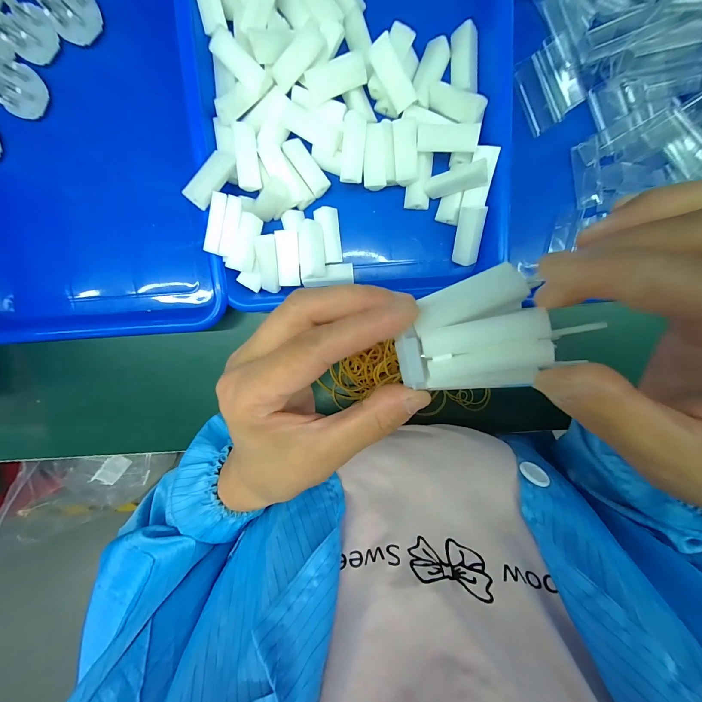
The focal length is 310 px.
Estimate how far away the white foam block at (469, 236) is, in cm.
25.7
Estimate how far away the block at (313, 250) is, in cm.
26.2
